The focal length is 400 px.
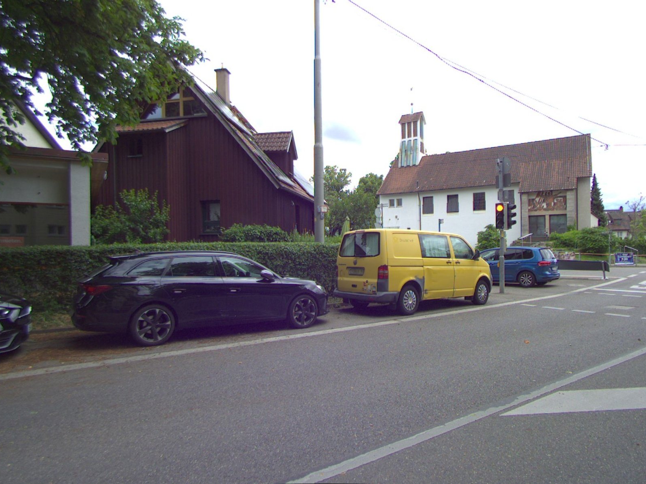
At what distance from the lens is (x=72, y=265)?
796 cm

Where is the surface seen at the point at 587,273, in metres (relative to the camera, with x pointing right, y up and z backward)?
(13.19, -1.50, -19.66)

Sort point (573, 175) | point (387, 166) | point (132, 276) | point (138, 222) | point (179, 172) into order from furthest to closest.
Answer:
point (387, 166)
point (573, 175)
point (179, 172)
point (138, 222)
point (132, 276)

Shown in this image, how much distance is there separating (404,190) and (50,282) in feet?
164

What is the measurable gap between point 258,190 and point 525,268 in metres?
11.2

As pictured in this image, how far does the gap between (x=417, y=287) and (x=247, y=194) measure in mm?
9105

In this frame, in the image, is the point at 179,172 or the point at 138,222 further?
the point at 179,172

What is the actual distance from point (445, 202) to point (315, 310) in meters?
47.1

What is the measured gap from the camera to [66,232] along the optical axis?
40.9 ft

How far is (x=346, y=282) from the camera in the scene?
9.48m

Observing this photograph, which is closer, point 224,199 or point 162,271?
point 162,271

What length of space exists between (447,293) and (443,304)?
0.33 meters

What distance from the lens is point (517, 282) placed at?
16.1 meters

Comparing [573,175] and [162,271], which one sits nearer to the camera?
[162,271]

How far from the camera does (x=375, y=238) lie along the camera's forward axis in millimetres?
9073

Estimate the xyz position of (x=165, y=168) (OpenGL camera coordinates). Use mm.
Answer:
(-6110, 2743, -15489)

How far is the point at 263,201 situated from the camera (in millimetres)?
16120

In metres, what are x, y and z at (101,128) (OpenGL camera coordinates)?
(-4.14, 2.04, -7.49)

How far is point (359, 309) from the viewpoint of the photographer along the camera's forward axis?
9.58 meters

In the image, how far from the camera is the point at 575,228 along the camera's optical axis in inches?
1513

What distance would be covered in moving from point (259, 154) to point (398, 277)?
9181mm

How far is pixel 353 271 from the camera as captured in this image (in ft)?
30.6

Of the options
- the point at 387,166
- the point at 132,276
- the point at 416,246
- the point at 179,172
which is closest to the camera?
the point at 132,276
